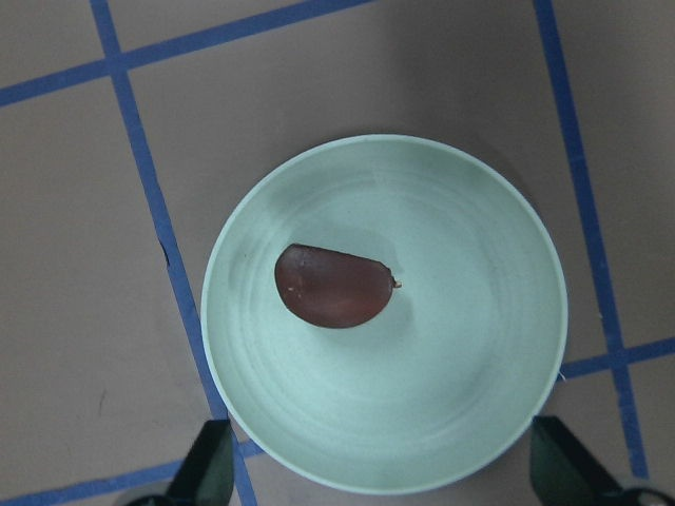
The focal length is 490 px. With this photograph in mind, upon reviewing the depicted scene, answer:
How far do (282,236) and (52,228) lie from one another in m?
0.14

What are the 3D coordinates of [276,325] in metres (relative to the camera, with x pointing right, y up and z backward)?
(-0.039, -0.043, -0.289)

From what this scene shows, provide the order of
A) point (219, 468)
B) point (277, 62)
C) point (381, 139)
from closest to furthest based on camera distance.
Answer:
point (219, 468), point (381, 139), point (277, 62)

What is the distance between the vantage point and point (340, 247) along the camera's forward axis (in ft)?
0.93

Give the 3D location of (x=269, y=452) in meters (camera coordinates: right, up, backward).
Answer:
(-0.041, -0.112, -0.273)

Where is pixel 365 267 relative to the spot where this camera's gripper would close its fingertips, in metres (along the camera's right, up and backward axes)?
(0.000, 0.051, -0.091)

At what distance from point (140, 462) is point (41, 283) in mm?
126

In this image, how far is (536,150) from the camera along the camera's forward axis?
0.914ft

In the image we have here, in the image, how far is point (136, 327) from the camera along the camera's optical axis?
11.62 inches

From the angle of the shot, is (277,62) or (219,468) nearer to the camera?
(219,468)

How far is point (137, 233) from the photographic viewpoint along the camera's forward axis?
289 millimetres

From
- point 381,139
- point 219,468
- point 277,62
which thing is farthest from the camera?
point 277,62

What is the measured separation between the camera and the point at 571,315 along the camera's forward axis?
0.29 meters

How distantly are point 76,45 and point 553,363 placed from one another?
12.63 inches

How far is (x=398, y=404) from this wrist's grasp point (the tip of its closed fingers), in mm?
138

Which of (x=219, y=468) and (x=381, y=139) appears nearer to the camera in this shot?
(x=219, y=468)

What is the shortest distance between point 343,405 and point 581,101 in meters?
0.22

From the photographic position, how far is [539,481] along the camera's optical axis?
140mm

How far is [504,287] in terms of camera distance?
0.922 ft

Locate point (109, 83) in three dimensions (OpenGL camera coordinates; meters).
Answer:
(-0.134, 0.097, -0.280)

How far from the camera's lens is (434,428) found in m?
0.29

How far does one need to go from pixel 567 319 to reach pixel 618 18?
0.17 meters

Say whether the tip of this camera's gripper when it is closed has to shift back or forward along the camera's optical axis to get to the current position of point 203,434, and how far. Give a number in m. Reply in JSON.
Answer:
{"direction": "back", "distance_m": 0.025}

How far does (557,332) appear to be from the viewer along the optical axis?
0.26 metres

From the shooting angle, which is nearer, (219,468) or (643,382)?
(219,468)

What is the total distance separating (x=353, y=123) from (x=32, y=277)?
213mm

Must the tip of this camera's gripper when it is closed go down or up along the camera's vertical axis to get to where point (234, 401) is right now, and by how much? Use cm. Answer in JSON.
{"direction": "down", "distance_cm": 2.5}
